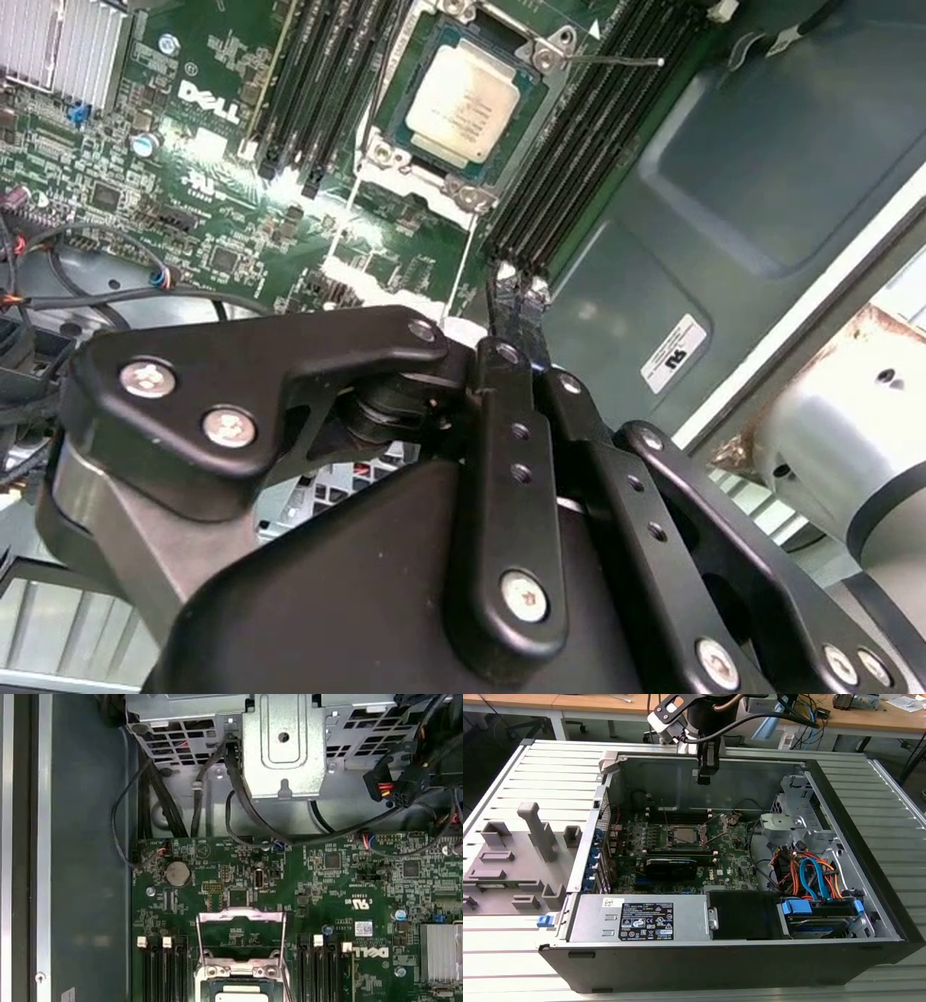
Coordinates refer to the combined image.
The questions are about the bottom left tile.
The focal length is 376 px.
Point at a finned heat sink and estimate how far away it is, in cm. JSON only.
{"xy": [456, 952], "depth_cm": 27.0}
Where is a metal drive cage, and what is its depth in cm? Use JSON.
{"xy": [283, 734], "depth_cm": 22.2}
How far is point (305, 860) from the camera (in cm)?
29.6
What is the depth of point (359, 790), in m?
0.31
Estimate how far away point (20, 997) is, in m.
0.17
